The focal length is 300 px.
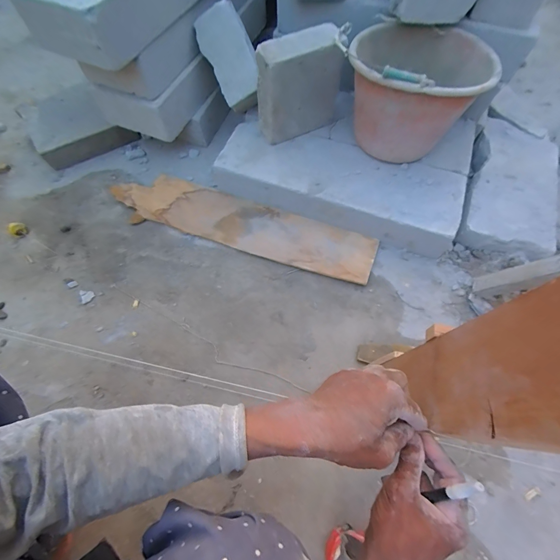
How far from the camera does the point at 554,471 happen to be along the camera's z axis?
574mm

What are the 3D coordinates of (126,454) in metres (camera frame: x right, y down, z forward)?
(-0.121, 0.138, 0.237)

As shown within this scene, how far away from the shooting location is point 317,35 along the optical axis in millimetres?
645

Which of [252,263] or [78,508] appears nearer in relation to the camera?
[78,508]

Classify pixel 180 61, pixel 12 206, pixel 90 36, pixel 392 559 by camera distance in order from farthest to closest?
pixel 12 206
pixel 180 61
pixel 90 36
pixel 392 559

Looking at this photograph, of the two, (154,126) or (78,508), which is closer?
(78,508)

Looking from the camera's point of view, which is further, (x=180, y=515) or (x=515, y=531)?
(x=515, y=531)

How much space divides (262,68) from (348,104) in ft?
0.853

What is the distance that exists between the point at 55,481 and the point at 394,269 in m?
0.707

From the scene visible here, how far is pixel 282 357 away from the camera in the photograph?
0.655 metres

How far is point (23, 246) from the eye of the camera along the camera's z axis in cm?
77.0

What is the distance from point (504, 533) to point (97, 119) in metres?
1.327

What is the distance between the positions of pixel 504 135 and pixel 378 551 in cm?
102.6

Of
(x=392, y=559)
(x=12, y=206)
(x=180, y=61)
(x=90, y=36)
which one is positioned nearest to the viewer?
(x=392, y=559)

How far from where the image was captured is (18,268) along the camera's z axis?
29.35 inches

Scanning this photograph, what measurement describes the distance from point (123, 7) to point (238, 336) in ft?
2.160

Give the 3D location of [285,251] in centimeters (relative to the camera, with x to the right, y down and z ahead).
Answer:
(1.3, -7.1, 74.3)

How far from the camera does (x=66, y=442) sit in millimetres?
231

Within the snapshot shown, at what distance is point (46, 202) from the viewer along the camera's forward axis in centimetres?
82.6

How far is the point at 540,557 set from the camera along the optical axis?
1.731ft

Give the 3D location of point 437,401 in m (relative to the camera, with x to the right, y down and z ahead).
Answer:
(0.169, 0.131, 0.322)

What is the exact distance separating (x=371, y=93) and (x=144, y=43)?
48.1 centimetres

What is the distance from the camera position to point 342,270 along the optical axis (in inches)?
28.62
